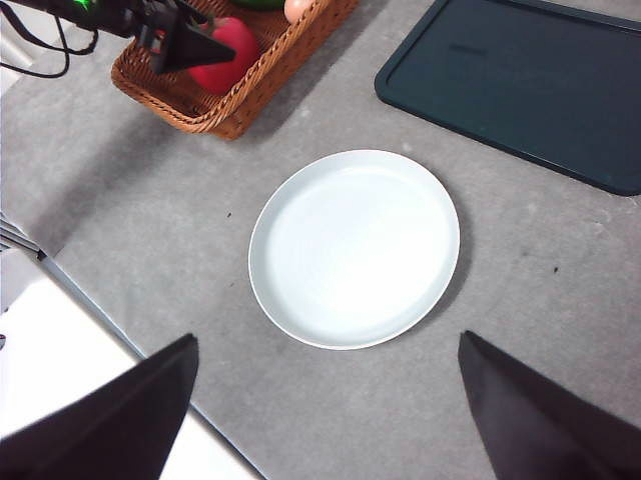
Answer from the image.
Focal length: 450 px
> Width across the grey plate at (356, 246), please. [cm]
18.6
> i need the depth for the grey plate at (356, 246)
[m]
0.399
